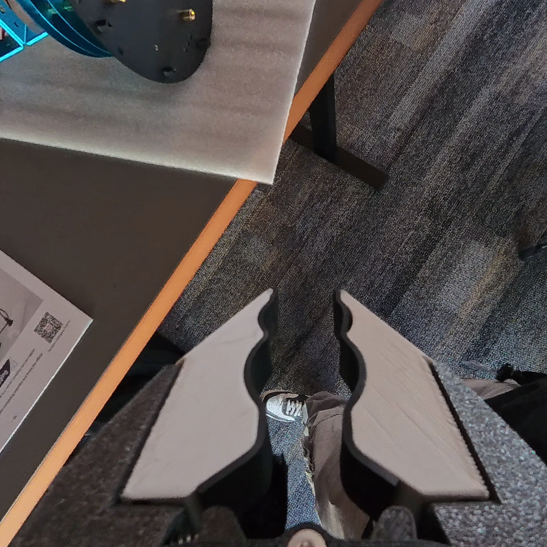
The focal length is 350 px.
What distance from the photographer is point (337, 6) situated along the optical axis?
1.107 ft

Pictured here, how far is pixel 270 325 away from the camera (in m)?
0.113

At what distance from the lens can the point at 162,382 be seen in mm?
88

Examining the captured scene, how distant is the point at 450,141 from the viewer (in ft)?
4.619

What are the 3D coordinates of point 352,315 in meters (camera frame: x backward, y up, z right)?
(-0.114, -0.015, 0.027)

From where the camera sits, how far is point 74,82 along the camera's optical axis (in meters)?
0.370

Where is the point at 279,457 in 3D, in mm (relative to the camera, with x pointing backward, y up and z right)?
(-1047, -606, 24)

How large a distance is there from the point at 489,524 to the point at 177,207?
1.021 feet

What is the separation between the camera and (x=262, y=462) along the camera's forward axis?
0.066 metres

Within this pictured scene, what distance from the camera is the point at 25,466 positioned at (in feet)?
0.956

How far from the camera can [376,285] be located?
1324 millimetres

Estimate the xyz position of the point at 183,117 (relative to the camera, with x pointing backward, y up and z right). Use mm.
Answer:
(-336, 130, -74)

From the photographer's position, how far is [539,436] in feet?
0.791
